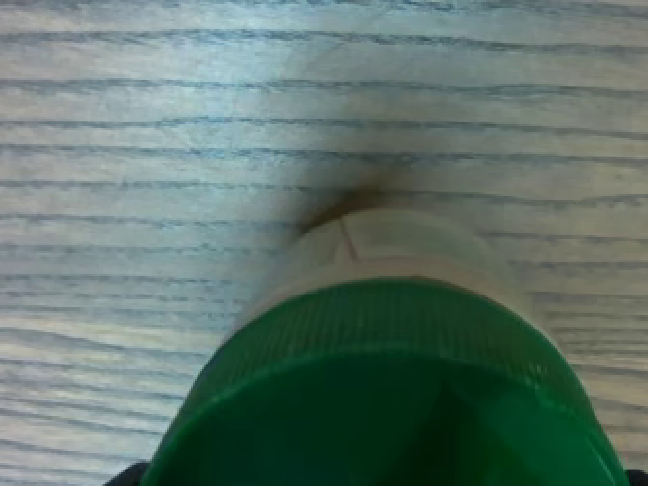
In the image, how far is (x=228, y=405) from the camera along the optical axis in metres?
0.07

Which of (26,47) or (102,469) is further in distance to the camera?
(102,469)

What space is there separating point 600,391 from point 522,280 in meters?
0.04

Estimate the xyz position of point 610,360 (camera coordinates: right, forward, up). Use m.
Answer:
(0.086, 0.180, -0.035)

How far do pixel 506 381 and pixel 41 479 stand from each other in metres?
0.17

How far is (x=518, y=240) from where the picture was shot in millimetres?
173

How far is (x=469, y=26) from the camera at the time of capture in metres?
0.16

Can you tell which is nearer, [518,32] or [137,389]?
[518,32]

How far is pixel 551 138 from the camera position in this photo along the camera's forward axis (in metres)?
0.17

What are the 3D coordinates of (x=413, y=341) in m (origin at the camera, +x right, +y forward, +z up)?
(0.011, 0.074, -0.012)

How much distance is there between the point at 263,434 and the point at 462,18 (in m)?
0.12

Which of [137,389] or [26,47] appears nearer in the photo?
[26,47]

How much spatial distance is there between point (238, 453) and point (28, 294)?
129 mm

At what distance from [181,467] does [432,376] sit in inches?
1.24

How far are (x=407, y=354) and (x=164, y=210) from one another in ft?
0.39

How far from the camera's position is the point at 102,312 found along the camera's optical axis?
0.18m

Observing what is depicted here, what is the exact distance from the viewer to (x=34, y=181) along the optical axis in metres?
0.17

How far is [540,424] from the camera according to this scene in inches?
2.84

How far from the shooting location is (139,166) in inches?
6.82

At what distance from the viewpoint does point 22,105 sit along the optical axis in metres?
0.17

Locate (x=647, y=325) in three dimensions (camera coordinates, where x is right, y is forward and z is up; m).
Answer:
(0.096, 0.177, -0.025)
